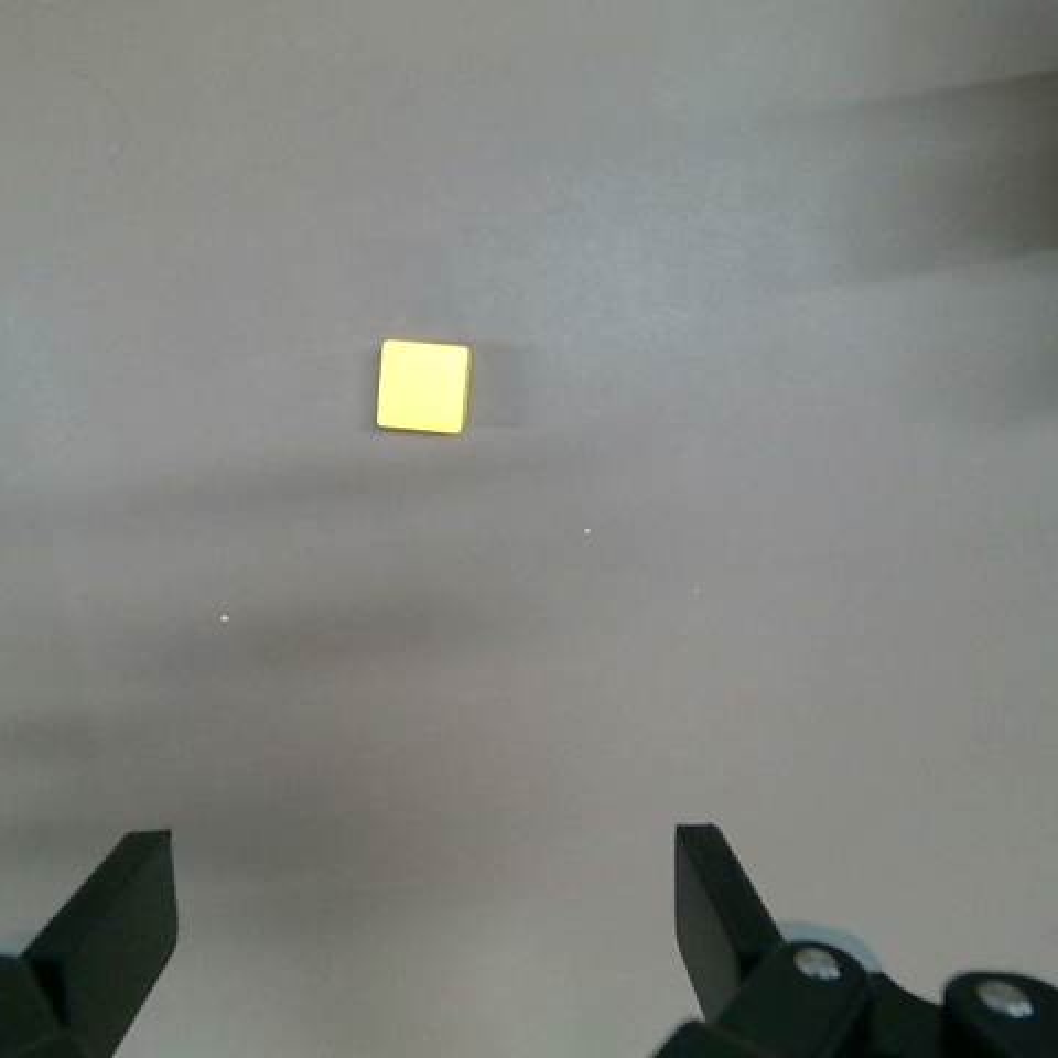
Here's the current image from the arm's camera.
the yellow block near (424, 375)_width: 5.1 cm.
